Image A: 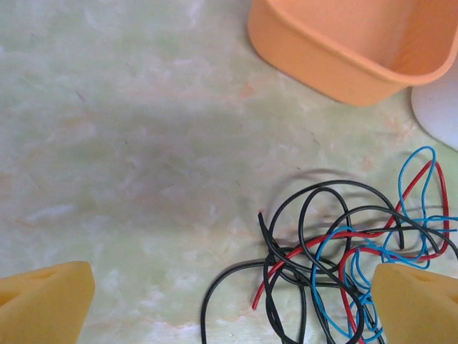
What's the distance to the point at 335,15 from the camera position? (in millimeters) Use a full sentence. Looking through the camera, the point at 335,15 is about 273 millimeters away.
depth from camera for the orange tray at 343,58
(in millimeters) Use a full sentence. Relative to the camera, the orange tray at 343,58 sits at a depth of 189 millimeters.
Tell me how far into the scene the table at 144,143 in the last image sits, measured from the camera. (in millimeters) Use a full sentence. The distance between the camera and the table at 144,143 in the last image comes out to 213 millimeters.
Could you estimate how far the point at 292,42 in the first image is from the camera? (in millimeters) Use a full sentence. Measured from the camera, the point at 292,42 in the first image is 203 millimeters away.
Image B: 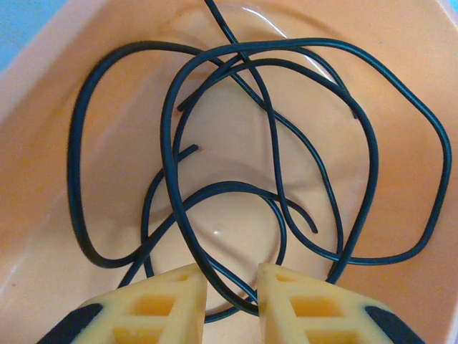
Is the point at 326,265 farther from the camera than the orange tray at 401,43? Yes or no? yes
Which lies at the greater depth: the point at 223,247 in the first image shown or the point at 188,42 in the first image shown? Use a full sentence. Comparing the point at 223,247 in the first image shown with the point at 188,42 in the first image shown, the object at greater depth is the point at 188,42 in the first image shown.
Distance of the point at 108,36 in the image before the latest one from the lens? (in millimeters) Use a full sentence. In camera coordinates, the point at 108,36 in the image before the latest one has a depth of 228 millimeters.
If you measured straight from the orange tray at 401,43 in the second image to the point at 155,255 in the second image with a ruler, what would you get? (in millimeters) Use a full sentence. The distance separating the orange tray at 401,43 in the second image and the point at 155,255 in the second image is roughly 148 millimeters.
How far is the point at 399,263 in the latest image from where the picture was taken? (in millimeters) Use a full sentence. The point at 399,263 in the latest image sits 136 millimeters from the camera.
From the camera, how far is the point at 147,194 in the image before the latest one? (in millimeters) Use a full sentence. Looking through the camera, the point at 147,194 in the image before the latest one is about 205 millimeters away.
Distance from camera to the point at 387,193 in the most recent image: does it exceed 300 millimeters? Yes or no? no
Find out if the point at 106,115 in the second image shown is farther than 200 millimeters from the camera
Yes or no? no
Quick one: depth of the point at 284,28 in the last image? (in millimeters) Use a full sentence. Judging by eye, the point at 284,28 in the last image is 145 millimeters from the camera.
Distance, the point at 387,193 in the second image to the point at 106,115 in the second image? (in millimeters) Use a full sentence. The distance from the point at 387,193 in the second image to the point at 106,115 in the second image is 152 millimeters.
